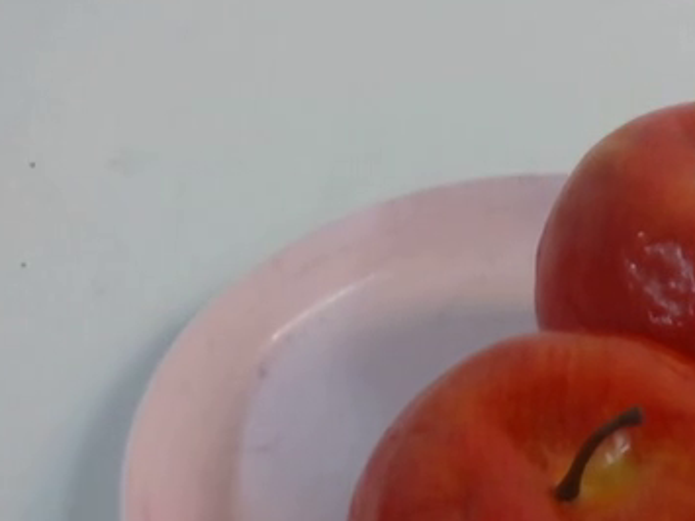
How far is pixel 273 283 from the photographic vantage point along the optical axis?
310 mm

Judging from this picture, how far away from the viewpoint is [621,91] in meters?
0.394

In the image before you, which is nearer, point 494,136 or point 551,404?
point 551,404

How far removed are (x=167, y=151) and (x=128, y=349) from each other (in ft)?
0.306

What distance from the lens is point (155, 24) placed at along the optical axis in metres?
0.462

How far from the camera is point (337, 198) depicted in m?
0.364

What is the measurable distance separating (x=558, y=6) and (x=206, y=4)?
0.443 feet

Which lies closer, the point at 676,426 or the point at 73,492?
the point at 676,426

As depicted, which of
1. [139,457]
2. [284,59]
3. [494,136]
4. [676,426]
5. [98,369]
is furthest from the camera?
[284,59]

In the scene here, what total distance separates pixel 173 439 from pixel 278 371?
0.037 m

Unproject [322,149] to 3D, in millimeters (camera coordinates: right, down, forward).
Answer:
(-8, -35, 385)

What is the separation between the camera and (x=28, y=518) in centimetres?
27.9

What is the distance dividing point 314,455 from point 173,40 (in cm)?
22.0

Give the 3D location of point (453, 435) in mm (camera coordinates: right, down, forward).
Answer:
(16, 27, 183)

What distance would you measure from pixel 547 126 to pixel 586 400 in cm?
21.1

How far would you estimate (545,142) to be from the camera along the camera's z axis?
14.79 inches

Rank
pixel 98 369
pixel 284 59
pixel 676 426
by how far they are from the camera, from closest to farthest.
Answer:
pixel 676 426, pixel 98 369, pixel 284 59

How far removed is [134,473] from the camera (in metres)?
0.263

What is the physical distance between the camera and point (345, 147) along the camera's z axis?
38.4cm

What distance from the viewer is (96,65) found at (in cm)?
44.1

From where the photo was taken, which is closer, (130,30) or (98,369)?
(98,369)

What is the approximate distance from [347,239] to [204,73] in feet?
0.440

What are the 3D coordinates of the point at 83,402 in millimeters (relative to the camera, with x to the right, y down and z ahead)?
(-67, 36, 307)
